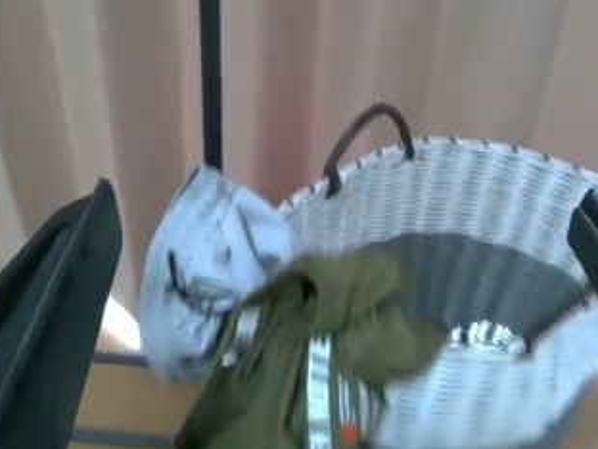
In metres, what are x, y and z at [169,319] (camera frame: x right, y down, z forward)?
(-0.117, 0.086, 0.565)

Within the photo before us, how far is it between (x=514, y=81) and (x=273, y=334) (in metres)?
0.633

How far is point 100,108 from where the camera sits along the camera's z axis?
3.115 ft

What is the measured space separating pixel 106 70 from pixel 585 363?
0.736 m

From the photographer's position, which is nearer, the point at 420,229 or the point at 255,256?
the point at 255,256

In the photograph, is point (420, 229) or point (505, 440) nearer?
point (505, 440)

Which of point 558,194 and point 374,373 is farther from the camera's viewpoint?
point 558,194

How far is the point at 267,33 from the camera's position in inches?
34.95

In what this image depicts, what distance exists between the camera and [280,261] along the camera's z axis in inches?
23.34

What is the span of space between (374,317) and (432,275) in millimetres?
440

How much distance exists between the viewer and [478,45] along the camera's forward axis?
91.7cm

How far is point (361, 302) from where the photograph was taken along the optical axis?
0.512 m

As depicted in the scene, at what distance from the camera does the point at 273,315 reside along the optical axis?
0.531m

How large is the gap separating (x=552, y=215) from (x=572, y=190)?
0.047 metres

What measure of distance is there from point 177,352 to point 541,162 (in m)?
0.538

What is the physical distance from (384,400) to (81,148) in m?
0.659

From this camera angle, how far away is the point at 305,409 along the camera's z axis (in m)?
0.514

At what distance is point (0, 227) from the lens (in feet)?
3.459

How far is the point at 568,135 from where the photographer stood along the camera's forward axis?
3.341 ft

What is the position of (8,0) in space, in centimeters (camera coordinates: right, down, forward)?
(-37.9, -29.1, 81.9)

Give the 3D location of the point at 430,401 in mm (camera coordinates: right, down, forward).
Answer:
(117, 158, 549)
